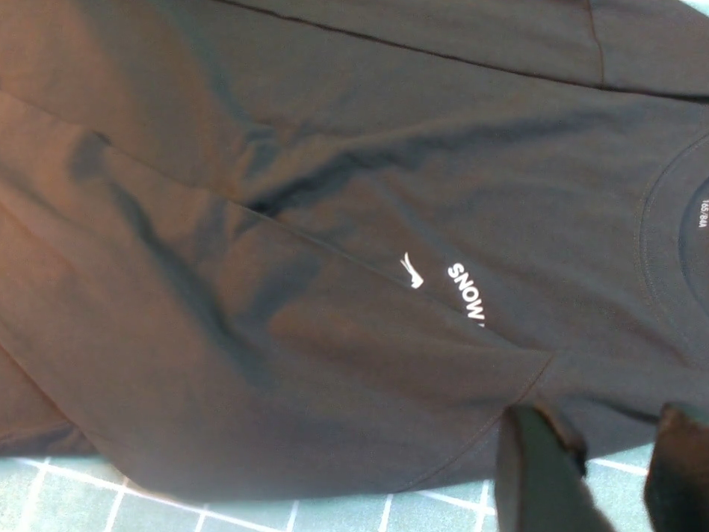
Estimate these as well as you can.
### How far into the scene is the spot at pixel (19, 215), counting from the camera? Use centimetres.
It's about 43.6 centimetres away.

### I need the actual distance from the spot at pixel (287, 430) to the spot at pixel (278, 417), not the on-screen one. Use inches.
Best guess: 0.3 inches.

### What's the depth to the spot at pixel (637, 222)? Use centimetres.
Around 38.5 centimetres.

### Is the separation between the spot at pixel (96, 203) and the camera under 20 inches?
Yes.

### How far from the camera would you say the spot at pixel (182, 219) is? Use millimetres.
412 millimetres from the camera.

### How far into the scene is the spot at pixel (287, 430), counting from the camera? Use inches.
Looks like 14.5 inches.

